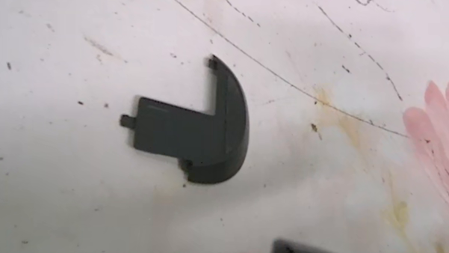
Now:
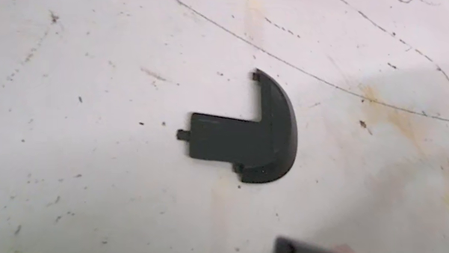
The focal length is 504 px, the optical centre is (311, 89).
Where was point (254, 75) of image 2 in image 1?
[210, 61]
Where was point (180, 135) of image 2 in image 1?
[124, 121]
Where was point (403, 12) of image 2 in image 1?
[360, 14]
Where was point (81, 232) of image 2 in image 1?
out of view
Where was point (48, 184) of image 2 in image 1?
out of view
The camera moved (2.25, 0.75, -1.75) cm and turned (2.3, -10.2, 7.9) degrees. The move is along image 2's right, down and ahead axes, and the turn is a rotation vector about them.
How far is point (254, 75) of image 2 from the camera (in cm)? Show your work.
Match in image 1: (210, 61)
Lens distortion: small
With the camera's turn undone = (210, 61) rotated by (-2.3, 10.2, -7.9) degrees = (299, 89)
Parallax in x = 299 - 254 = 45 px
Pixels from centre = 299 - 311 = -12 px
Depth = (focal length * move right - pixels from centre * move ahead) / parallax = (504 * 2.25 - (-12) * (-1.75)) / 45 = (1134 - 21) / 45 = 1113 / 45 = 24.7 cm
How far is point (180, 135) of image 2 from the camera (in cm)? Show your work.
Match in image 1: (124, 121)
Lens distortion: small
With the camera's turn undone = (124, 121) rotated by (-2.3, 10.2, -7.9) degrees = (227, 158)
Parallax in x = 227 - 180 = 47 px
Pixels from centre = 227 - 311 = -84 px
Depth = (focal length * move right - pixels from centre * move ahead) / parallax = (504 * 2.25 - (-84) * (-1.75)) / 47 = (1134 - 147) / 47 = 987 / 47 = 21.0 cm
